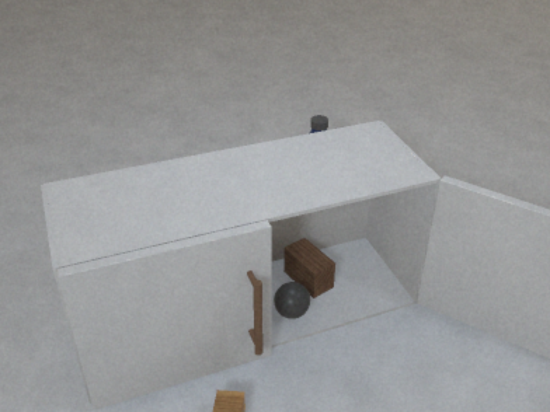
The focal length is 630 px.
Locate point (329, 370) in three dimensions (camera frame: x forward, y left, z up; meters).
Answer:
(0.877, -0.075, -0.229)

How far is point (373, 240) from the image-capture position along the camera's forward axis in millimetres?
1067

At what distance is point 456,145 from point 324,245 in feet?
1.54

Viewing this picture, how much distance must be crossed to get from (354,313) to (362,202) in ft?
0.63

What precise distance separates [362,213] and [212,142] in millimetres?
440

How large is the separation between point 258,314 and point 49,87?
103.4 cm

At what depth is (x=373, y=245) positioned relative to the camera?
1.07 m

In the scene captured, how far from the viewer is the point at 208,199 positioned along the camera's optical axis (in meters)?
0.80

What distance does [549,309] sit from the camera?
843 mm

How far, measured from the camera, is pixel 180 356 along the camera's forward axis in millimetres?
827

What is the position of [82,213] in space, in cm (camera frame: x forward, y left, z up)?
(77.2, 23.3, -0.9)

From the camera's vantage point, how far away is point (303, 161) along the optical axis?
2.842ft

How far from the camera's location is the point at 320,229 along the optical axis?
3.427 ft

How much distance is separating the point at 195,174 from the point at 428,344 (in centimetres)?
41.6

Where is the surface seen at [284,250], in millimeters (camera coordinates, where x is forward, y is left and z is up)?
(1000, -15, -70)

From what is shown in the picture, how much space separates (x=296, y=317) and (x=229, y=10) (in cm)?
135.1

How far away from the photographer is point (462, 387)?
2.796 ft

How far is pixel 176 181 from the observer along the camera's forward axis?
0.83 m
